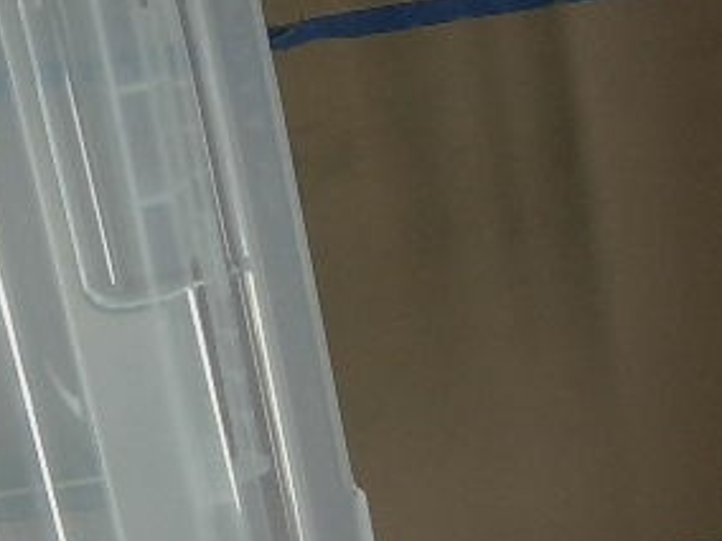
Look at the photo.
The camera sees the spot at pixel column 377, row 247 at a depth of 473mm.
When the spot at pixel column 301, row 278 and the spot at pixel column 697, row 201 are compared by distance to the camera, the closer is the spot at pixel column 301, row 278.
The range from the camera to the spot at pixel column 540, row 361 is 494mm.
